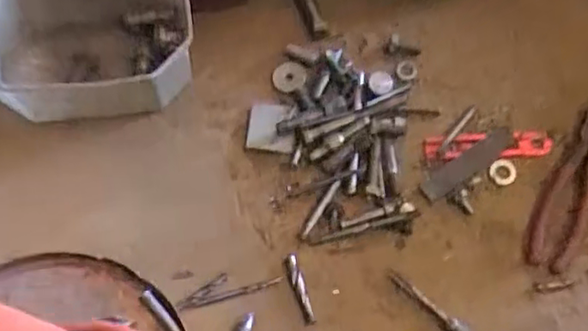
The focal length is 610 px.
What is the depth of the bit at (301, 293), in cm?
49.2
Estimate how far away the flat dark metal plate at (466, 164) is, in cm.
52.9
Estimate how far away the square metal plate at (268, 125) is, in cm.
54.5
